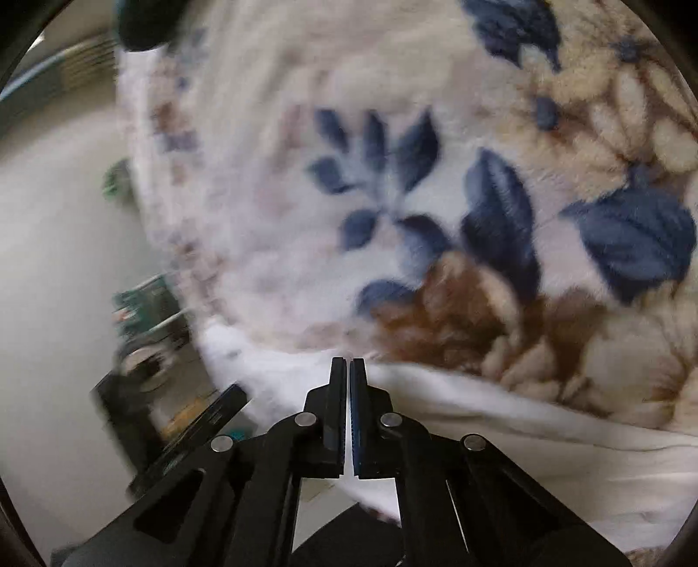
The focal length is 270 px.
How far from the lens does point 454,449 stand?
0.233 feet

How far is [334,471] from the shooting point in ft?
0.235

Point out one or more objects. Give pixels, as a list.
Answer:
- white fabric [501,418]
- cream blanket [393,195]

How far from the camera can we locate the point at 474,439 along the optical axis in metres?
0.071
